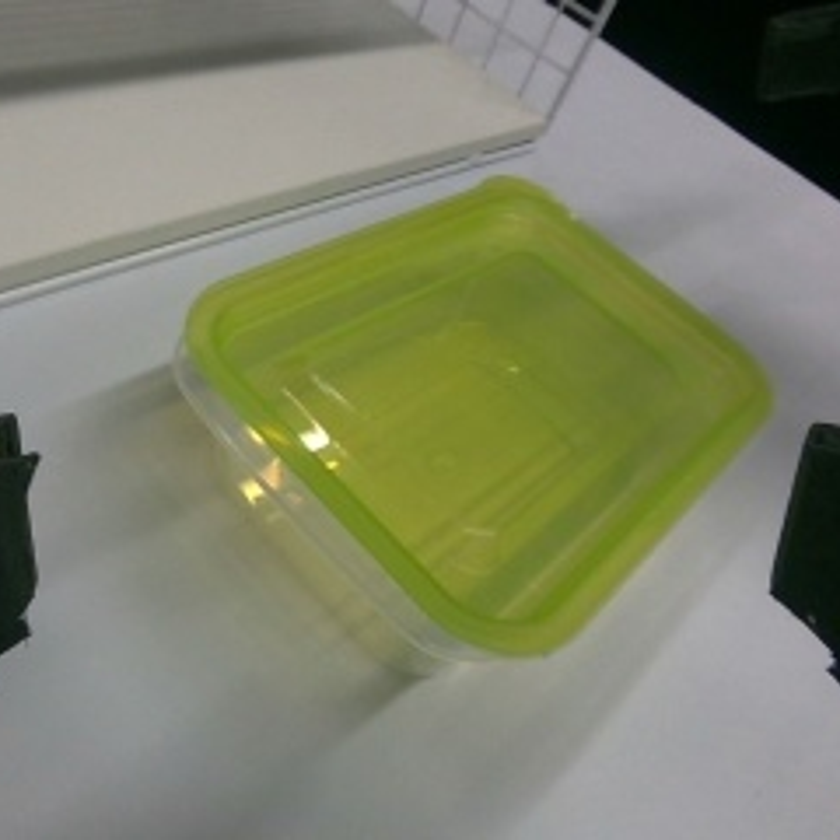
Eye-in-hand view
will need to grip the lime-green translucent plastic box, how wide is it
=> roughly 4.4 inches
Estimate the distance between the camera and the lime-green translucent plastic box.
=> roughly 10.0 inches
